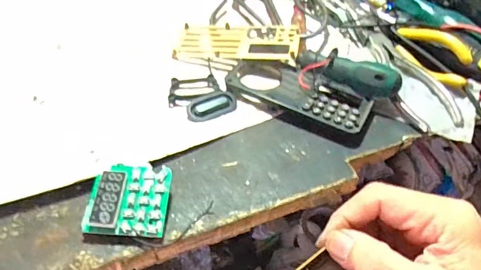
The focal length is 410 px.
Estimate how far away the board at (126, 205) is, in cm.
23.9
